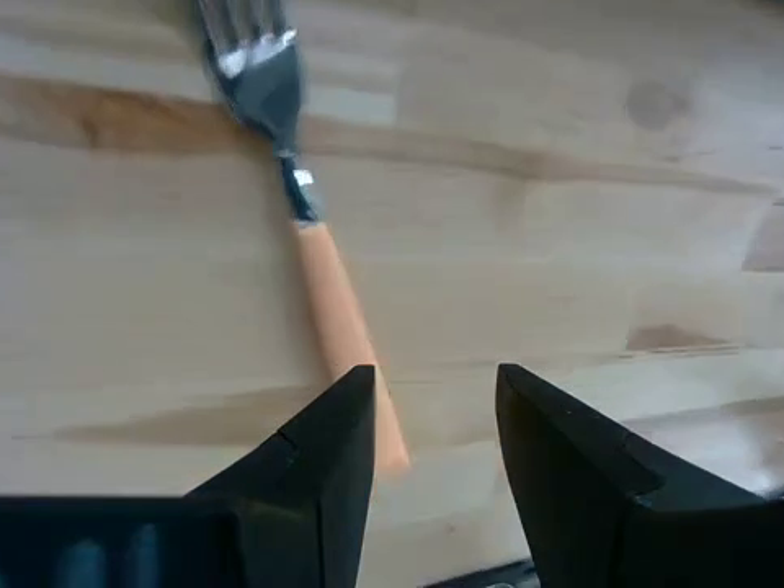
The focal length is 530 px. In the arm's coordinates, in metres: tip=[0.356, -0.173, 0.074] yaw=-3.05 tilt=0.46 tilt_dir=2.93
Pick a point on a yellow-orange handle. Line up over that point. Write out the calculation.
Yellow-orange handle: at (348, 351)
Spot straight below the gripper: (318, 251)
Error right in the image ≈ 0.008 m
Error up in the image ≈ -0.041 m
Image right, in the arm's axes = (cos(yaw), sin(yaw)) = (cos(-3.05), sin(-3.05)) = (-0.996, -0.091)
Image up, in the arm's axes = (-sin(yaw), cos(yaw)) = (0.091, -0.996)
Move = error right × image right + error up × image up = 0.008 × (-0.996, -0.091) + (-0.041) × (0.091, -0.996) = (-0.012, 0.040) m
New position = tip + move = (0.356, -0.173) + (-0.012, 0.040) = (0.344, -0.133) m
Distance to move = √((-0.012)² + 0.040²) = 0.042 m
Lined up before moving (within 0.02 m)? 0.042 ≥ 0.02, so no
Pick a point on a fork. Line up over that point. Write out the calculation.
Fork: at (250, 38)
Spot straight below the gripper: (318, 251)
Error right in the image ≈ -0.014 m
Error up in the image ≈ 0.065 m
Image right, in the arm's axes = (cos(yaw), sin(yaw)) = (cos(-3.05), sin(-3.05)) = (-0.996, -0.091)
Image up, in the arm's axes = (-sin(yaw), cos(yaw)) = (0.091, -0.996)
Move = error right × image right + error up × image up = -0.014 × (-0.996, -0.091) + 0.065 × (0.091, -0.996) = (0.020, -0.063) m
New position = tip + move = (0.356, -0.173) + (0.020, -0.063) = (0.376, -0.236) m
Distance to move = √(0.020² + (-0.063)²) = 0.066 m
Lined up before moving (within 0.02 m)? 0.066 ≥ 0.02, so no
